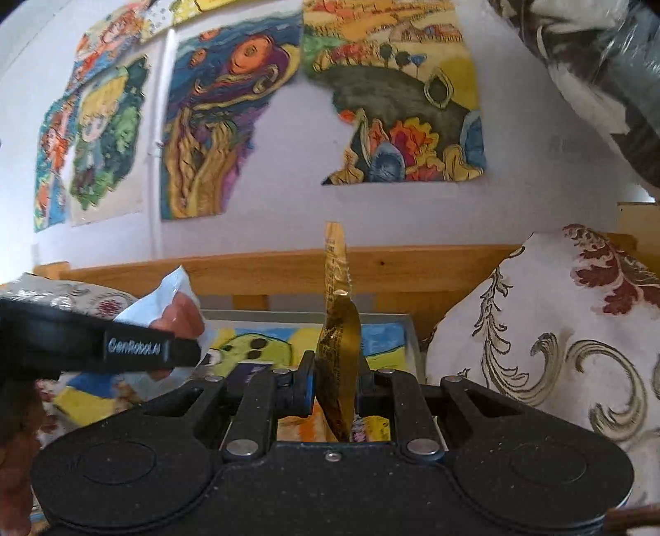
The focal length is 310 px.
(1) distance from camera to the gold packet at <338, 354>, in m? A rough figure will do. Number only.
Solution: 0.10
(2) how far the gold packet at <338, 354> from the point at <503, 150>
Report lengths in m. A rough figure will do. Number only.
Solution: 0.43
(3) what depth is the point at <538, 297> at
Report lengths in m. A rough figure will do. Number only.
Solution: 0.21
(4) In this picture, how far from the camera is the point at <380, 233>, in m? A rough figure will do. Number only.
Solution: 0.42
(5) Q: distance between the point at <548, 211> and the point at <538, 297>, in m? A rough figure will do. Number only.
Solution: 0.26
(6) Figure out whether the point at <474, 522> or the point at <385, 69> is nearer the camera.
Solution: point at <474, 522>
